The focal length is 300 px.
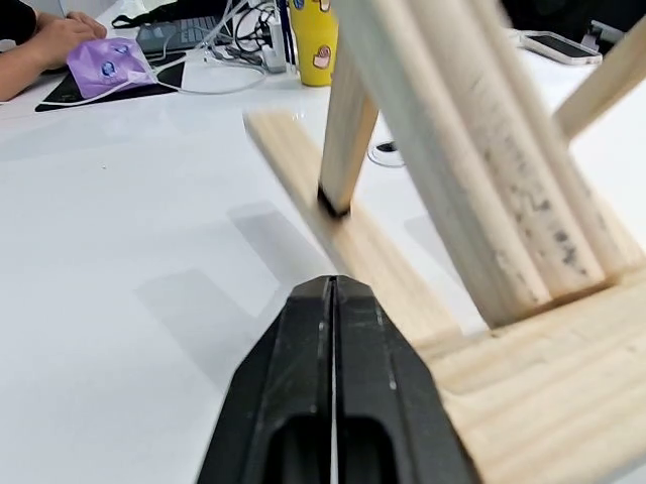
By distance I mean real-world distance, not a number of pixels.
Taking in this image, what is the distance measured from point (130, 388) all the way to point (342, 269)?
0.146 meters

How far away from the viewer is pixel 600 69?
16.4 cm

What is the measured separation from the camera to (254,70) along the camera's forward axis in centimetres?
63.0

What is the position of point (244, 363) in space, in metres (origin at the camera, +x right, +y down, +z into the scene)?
(-0.018, 0.021, 0.064)

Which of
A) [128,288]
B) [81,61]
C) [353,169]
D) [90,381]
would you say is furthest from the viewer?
[81,61]

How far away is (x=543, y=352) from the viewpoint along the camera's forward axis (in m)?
0.075

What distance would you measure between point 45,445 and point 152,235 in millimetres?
170

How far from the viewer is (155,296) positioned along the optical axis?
229 millimetres

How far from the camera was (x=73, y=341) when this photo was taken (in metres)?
0.206

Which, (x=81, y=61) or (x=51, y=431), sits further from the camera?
(x=81, y=61)

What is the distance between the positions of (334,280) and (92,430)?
17.9 centimetres

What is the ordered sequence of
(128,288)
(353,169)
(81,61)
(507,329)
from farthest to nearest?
1. (81,61)
2. (128,288)
3. (353,169)
4. (507,329)

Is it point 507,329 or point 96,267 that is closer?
point 507,329

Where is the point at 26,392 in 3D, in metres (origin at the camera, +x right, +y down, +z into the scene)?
(-0.184, 0.079, 0.183)

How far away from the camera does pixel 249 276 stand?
23.9 cm

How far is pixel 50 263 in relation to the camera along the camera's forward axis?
25.9 cm

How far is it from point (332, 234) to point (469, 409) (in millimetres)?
121

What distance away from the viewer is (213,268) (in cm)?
24.6

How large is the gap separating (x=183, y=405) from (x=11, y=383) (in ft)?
0.381

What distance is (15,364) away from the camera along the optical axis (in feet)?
0.643

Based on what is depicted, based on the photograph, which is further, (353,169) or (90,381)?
(90,381)

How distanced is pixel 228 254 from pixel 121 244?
10.1 cm

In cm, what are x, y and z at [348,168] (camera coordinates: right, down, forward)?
(0.9, -4.6, 14.8)
